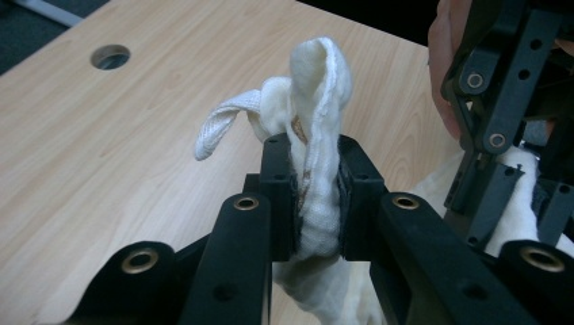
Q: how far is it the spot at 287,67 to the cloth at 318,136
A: Straight line: 13.0 inches.
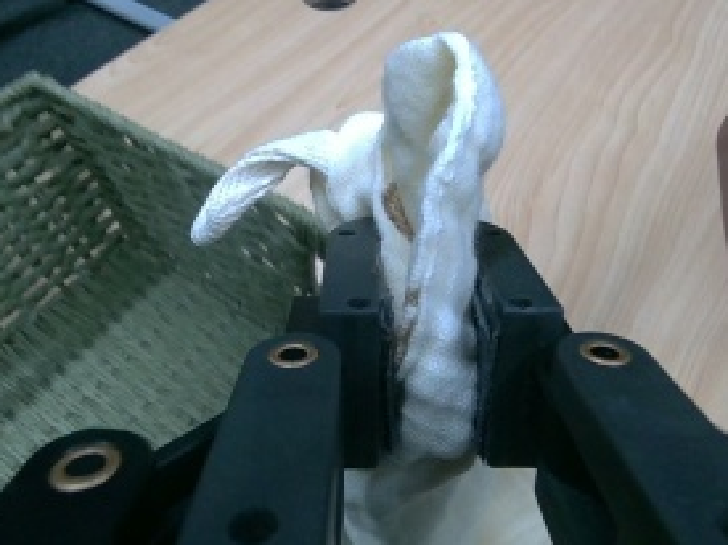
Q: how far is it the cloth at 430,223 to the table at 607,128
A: Straight line: 14.4 inches.
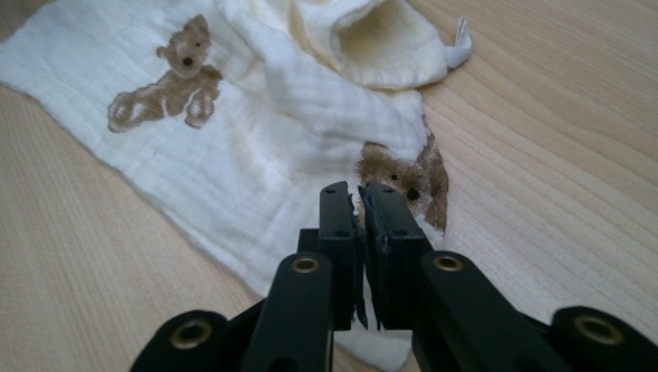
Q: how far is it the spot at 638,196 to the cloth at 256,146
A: Straight line: 6.2 inches.
